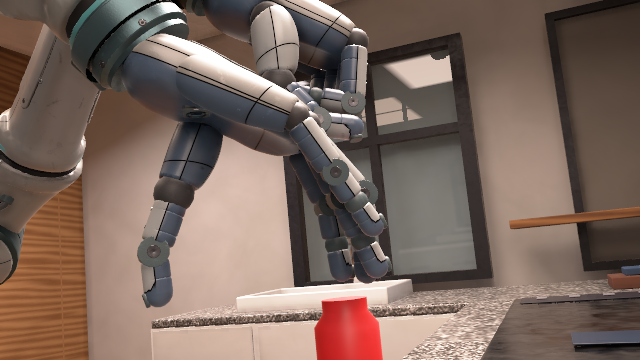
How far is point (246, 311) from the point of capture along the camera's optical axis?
256.5 cm

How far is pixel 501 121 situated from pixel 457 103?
260 mm

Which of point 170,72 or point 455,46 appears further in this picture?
point 455,46

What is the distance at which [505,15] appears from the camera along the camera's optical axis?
305.0 centimetres

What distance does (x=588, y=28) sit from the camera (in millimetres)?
2804

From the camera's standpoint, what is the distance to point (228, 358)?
2454mm

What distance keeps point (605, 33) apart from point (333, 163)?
115.64 inches

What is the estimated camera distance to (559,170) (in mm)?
2881

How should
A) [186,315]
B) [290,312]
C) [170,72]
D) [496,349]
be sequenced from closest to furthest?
[170,72] → [496,349] → [290,312] → [186,315]

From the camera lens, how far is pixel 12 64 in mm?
3656

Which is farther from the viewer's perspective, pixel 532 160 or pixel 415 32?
pixel 415 32

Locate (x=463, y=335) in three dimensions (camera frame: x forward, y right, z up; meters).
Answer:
(1.363, 0.345, -0.373)

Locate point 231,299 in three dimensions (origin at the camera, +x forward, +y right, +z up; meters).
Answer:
(3.526, -0.550, -0.742)

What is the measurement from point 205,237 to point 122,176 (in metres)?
0.803

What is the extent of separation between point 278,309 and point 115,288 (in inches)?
72.19

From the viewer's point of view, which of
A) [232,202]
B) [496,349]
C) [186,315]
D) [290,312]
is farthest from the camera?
[232,202]

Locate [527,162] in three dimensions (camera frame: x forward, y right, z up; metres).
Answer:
(2.942, 1.076, 0.091)

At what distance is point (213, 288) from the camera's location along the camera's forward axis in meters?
3.582

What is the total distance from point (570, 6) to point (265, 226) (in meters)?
2.085

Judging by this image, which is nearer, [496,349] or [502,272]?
[496,349]

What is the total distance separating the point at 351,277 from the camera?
334mm

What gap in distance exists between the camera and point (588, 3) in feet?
9.509

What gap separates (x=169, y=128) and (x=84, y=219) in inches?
36.74
